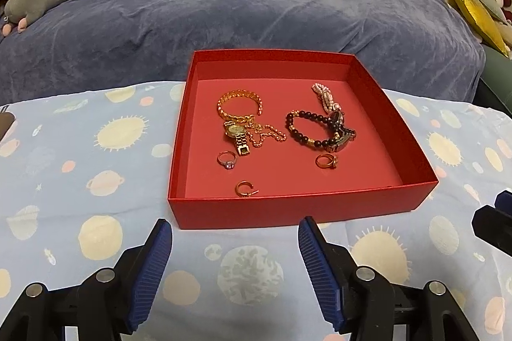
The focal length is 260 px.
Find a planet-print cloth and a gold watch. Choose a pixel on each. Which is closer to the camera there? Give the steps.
Planet-print cloth: pixel (235, 340), depth ≈ 15.7 cm
Gold watch: pixel (235, 132), depth ≈ 27.8 cm
Comparison: 15.7 < 27.8
Closer to the camera: planet-print cloth
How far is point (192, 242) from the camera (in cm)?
20.9
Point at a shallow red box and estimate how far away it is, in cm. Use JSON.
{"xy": [382, 173], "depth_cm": 26.0}
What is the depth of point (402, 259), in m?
0.195
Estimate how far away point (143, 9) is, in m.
0.674
